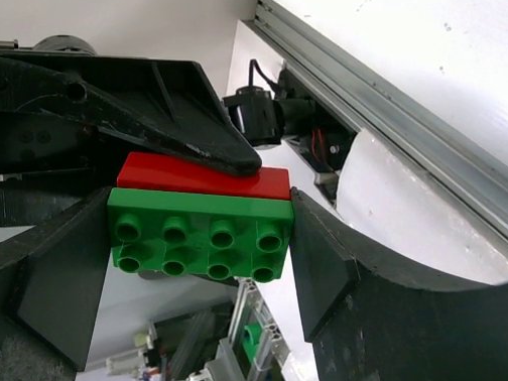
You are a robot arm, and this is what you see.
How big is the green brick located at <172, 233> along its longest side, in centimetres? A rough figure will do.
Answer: approximately 6 cm
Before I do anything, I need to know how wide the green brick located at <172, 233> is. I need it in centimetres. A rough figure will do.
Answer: approximately 3 cm
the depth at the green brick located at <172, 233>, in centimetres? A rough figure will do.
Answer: approximately 13 cm
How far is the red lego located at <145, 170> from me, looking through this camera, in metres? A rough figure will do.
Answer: approximately 0.15 m
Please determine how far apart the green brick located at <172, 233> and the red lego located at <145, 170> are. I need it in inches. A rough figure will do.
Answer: approximately 1 in
